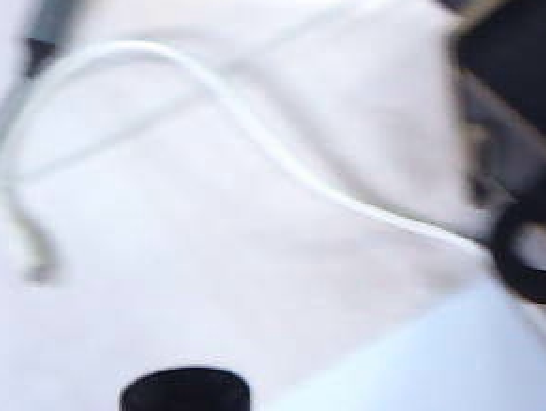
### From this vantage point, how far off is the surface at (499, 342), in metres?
about 0.330m

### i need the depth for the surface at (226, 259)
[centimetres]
about 37.4cm

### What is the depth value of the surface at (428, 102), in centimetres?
about 38.1cm

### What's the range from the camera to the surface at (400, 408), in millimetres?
about 329mm

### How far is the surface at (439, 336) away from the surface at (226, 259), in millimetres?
about 96mm

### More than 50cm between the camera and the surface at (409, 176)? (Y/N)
N

